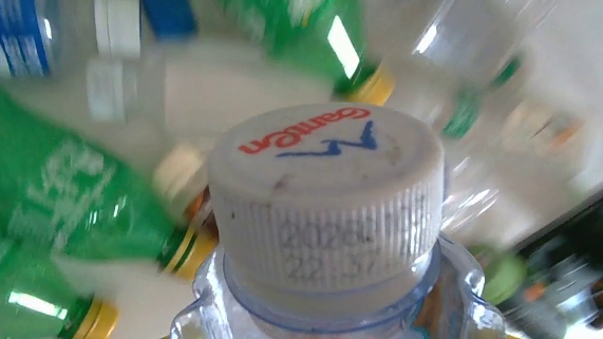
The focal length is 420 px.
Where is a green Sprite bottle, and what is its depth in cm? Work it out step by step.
Position in the image: (71, 200)
Edge pixels: (54, 252), (111, 155)
Size in the image = √((111 - 54)² + (252 - 155)²) = 113 px
Actual size ≈ 5.6 cm
Depth = focal length × actual size / size in the image = 420 × 5.6 / 113 = 20.8 cm
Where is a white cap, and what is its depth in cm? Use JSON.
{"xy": [115, 4], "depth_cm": 21.3}
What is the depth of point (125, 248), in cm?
22.0
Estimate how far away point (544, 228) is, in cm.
41.0
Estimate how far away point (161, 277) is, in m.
0.272
